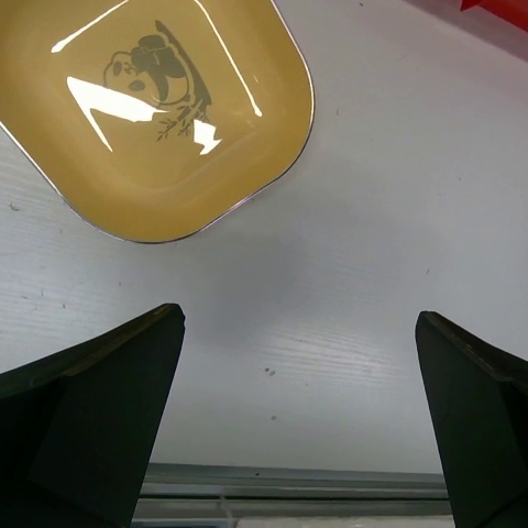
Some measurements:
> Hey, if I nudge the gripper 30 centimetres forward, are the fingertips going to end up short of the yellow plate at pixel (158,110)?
No.
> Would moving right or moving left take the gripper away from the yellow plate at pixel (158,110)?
Right.
